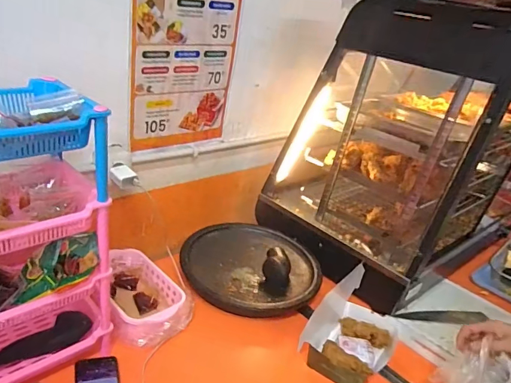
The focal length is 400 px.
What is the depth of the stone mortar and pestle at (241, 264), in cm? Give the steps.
Edges: (180, 247), (317, 292)
Actual size ≈ 36.5 cm
Apparent size = √((317 - 180)² + (292 - 247)²) = 144 px
Distance = focal length · actual size / apparent size = 400 · 36.5 / 144 = 101.4 cm
